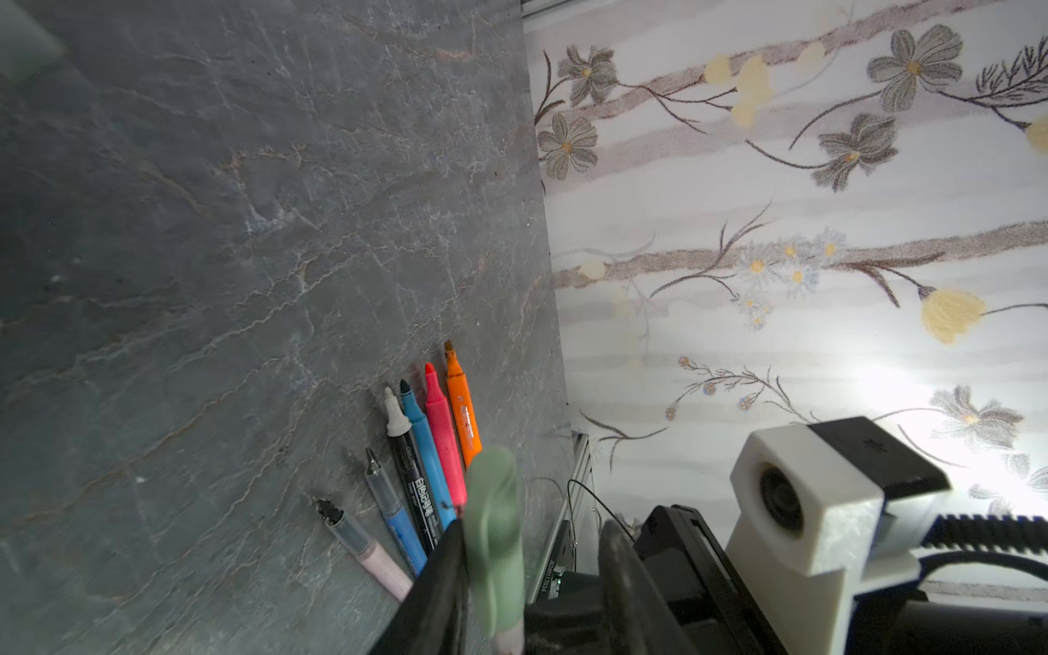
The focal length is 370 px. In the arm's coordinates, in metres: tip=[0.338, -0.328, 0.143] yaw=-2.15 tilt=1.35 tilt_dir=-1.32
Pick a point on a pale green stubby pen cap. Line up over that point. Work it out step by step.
Pale green stubby pen cap: pixel (489, 540)
Where the gripper would land: (203, 512)
Error right in the picture ≈ -0.017 m (measured in the arm's xy plane; from this camera angle, the point appears right of the landing spot)
Error up in the picture ≈ 0.000 m
Picture right, in the arm's axes = (cos(yaw), sin(yaw)) = (cos(-2.15), sin(-2.15)) = (-0.547, -0.837)
Picture up, in the arm's axes = (-sin(yaw), cos(yaw)) = (0.837, -0.547)
Move = error right × picture right + error up × picture up = -0.017 × (-0.547, -0.837) + 0.000 × (0.837, -0.547) = (0.009, 0.014) m
New position = tip + move = (0.338, -0.328) + (0.009, 0.014) = (0.347, -0.314) m
Distance to move = √(0.009² + 0.014²) = 0.017 m
Already lined up (within 0.02 m)? 0.017 < 0.02, so yes
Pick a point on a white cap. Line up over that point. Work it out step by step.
White cap: pixel (398, 426)
Where the gripper would land: (203, 512)
Error right in the picture ≈ 0.087 m
Error up in the picture ≈ 0.033 m
Picture right, in the arm's axes = (cos(yaw), sin(yaw)) = (cos(-2.15), sin(-2.15)) = (-0.547, -0.837)
Picture up, in the arm's axes = (-sin(yaw), cos(yaw)) = (0.837, -0.547)
Move = error right × picture right + error up × picture up = 0.087 × (-0.547, -0.837) + 0.033 × (0.837, -0.547) = (-0.020, -0.091) m
New position = tip + move = (0.338, -0.328) + (-0.020, -0.091) = (0.318, -0.419) m
Distance to move = √((-0.020)² + (-0.091)²) = 0.093 m
Already lined up (within 0.02 m)? 0.093 ≥ 0.02, so no
